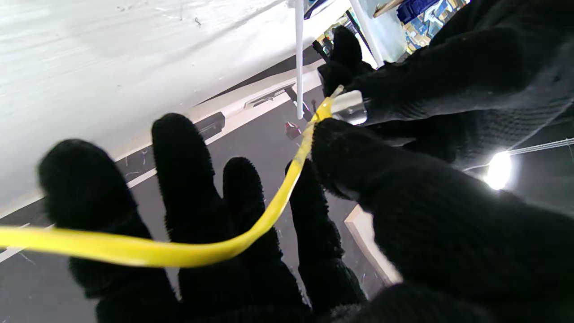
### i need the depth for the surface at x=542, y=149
~337 centimetres.

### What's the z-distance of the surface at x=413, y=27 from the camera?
~201 centimetres.

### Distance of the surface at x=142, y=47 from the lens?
~25 centimetres.

